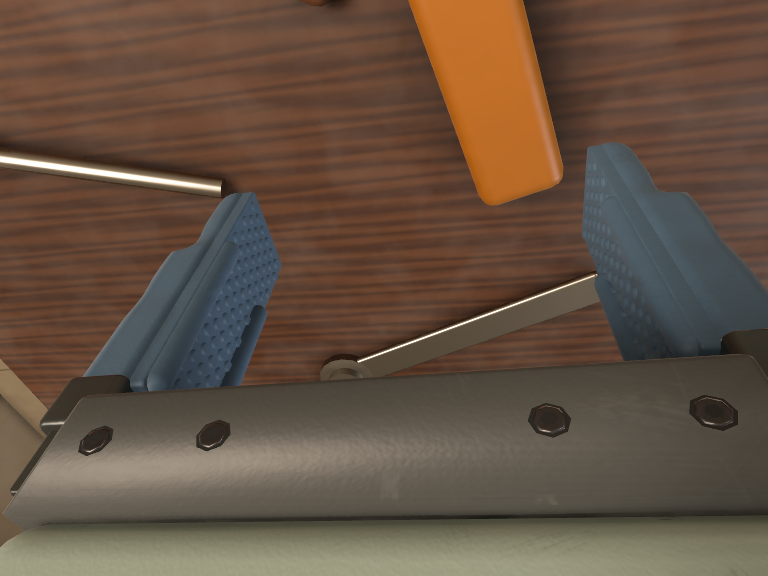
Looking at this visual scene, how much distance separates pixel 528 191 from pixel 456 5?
118 millimetres

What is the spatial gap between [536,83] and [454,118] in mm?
49

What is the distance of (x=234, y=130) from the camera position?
368 millimetres

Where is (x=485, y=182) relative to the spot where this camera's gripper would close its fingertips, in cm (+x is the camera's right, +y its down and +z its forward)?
(5.4, -4.4, 16.8)

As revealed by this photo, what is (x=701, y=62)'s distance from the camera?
1.036 feet

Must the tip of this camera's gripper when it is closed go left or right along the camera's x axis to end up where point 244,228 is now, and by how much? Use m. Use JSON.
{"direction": "left", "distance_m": 0.050}

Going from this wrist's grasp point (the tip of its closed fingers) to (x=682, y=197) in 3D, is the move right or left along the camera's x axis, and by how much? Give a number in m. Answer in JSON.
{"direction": "right", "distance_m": 0.053}

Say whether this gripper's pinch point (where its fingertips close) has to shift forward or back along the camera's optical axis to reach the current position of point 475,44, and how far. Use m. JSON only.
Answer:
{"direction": "forward", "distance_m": 0.117}

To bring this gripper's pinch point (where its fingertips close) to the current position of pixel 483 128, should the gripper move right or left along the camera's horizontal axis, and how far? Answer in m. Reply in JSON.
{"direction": "right", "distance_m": 0.048}

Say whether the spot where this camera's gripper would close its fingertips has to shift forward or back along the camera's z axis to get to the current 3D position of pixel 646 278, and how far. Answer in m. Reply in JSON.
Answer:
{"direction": "back", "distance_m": 0.059}

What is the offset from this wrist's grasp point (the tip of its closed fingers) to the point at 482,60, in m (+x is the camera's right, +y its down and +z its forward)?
(0.043, -0.100, 0.122)

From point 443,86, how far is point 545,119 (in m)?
0.06

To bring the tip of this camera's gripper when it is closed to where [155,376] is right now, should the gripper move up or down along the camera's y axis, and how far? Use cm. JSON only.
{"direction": "down", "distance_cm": 4.0}

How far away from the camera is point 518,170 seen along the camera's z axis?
1.023 feet

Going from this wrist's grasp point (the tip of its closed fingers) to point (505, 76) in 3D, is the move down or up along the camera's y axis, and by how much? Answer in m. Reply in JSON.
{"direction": "up", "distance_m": 0.094}

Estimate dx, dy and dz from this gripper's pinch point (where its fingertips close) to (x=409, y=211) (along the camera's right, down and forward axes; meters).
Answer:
(0.010, -0.038, 0.247)

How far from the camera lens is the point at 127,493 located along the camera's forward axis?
6.3 centimetres

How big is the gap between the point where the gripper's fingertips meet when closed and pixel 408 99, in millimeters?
220

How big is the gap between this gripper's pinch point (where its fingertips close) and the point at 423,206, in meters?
0.25

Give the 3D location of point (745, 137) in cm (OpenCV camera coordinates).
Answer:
(24.6, -10.2, 34.3)
